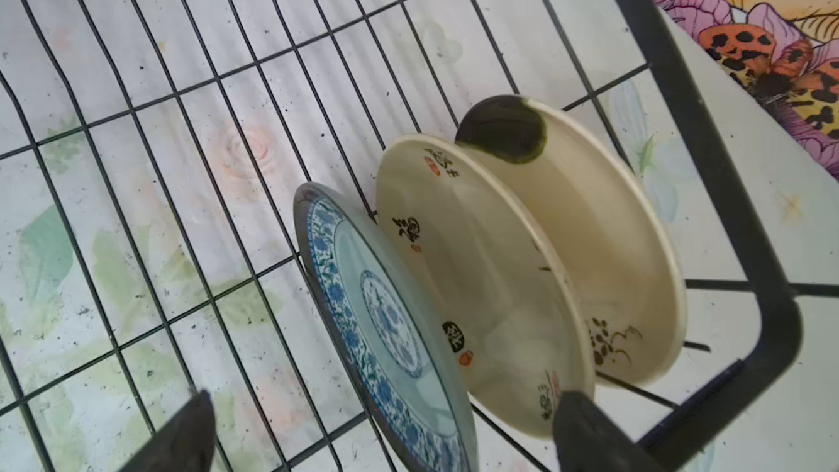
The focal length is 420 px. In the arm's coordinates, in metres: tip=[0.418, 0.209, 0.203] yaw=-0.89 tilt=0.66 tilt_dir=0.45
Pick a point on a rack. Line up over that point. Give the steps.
Rack: pixel (665, 447)
Where the gripper would land: (333, 312)
Gap right in the picture ≈ 0.111 m
Gap up in the picture ≈ -0.031 m
Picture right, in the arm's axes = (cos(yaw), sin(yaw)) = (cos(-0.89), sin(-0.89)) = (0.629, -0.777)
Picture up, in the arm's axes = (-sin(yaw), cos(yaw)) = (0.777, 0.629)
Move = gap right × picture right + gap up × picture up = 0.111 × (0.629, -0.777) + (-0.031) × (0.777, 0.629) = (0.046, -0.106) m
New position = tip + move = (0.418, 0.209) + (0.046, -0.106) = (0.464, 0.103) m
Distance to move = √(0.046² + (-0.106)²) = 0.116 m
Lined up before the move (within 0.02 m)? 0.116 ≥ 0.02, so no
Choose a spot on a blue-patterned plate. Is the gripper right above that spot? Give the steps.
Blue-patterned plate: pixel (371, 301)
Where the gripper would land: (333, 312)
Gap right in the picture ≈ 0.017 m
Gap up in the picture ≈ 0.011 m
Picture right, in the arm's axes = (cos(yaw), sin(yaw)) = (cos(-0.89), sin(-0.89)) = (0.629, -0.777)
Picture up, in the arm's axes = (-sin(yaw), cos(yaw)) = (0.777, 0.629)
Move = gap right × picture right + gap up × picture up = 0.017 × (0.629, -0.777) + 0.011 × (0.777, 0.629) = (0.019, -0.006) m
New position = tip + move = (0.418, 0.209) + (0.019, -0.006) = (0.437, 0.203) m
Distance to move = √(0.019² + (-0.006)²) = 0.01992 m
Lined up (within 0.02 m)? 0.01992 < 0.02, so yes
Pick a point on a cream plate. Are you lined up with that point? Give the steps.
Cream plate: pixel (572, 182)
Where the gripper would land: (333, 312)
Gap right in the picture ≈ 0.101 m
Gap up in the picture ≈ 0.062 m
Picture right, in the arm's axes = (cos(yaw), sin(yaw)) = (cos(-0.89), sin(-0.89)) = (0.629, -0.777)
Picture up, in the arm's axes = (-sin(yaw), cos(yaw)) = (0.777, 0.629)
Move = gap right × picture right + gap up × picture up = 0.101 × (0.629, -0.777) + 0.062 × (0.777, 0.629) = (0.112, -0.039) m
New position = tip + move = (0.418, 0.209) + (0.112, -0.039) = (0.530, 0.170) m
Distance to move = √(0.112² + (-0.039)²) = 0.119 m
Lined up (within 0.02 m)? 0.119 ≥ 0.02, so no
